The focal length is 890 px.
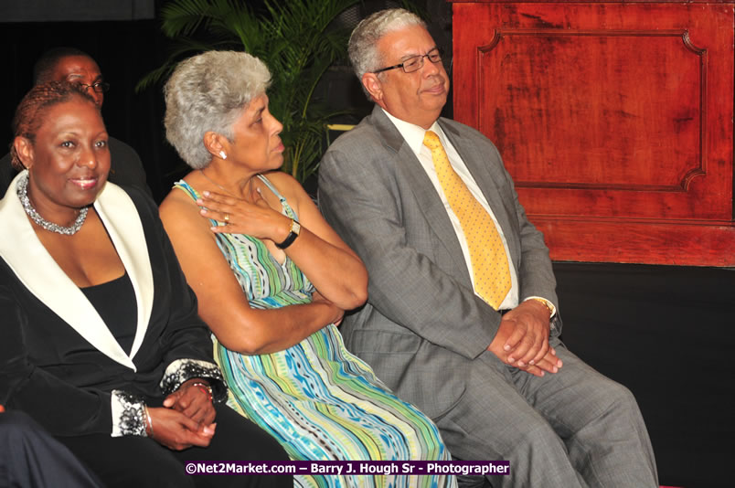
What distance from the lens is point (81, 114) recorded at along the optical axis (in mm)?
2020

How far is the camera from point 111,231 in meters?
2.13

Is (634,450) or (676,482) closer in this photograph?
(634,450)

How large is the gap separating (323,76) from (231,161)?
4.30 m

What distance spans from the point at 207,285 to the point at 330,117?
4.43 metres

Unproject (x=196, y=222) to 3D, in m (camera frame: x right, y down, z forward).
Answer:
(-0.44, -0.06, 2.30)

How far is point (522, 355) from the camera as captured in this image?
2496 millimetres

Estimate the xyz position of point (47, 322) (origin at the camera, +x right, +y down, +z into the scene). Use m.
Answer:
(-0.69, 0.17, 1.92)

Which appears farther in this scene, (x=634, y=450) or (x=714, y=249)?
(x=714, y=249)

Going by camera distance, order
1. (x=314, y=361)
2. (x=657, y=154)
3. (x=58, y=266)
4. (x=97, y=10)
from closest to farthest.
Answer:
(x=58, y=266)
(x=314, y=361)
(x=657, y=154)
(x=97, y=10)

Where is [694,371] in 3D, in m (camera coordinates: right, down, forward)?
(1.34, 0.52, 3.65)

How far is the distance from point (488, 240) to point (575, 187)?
2.85 meters

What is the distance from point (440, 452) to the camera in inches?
88.2

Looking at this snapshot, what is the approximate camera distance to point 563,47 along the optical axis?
5258mm

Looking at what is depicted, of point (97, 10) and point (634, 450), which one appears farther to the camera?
point (97, 10)

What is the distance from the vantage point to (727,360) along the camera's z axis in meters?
3.76

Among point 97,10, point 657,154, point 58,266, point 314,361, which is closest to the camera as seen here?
point 58,266

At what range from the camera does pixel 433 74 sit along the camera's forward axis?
2742mm

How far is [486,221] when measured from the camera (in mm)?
2715

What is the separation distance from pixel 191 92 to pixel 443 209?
0.79 m

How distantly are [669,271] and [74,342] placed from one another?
404 cm

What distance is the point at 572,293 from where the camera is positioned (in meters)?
4.82

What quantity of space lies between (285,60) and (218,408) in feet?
14.4
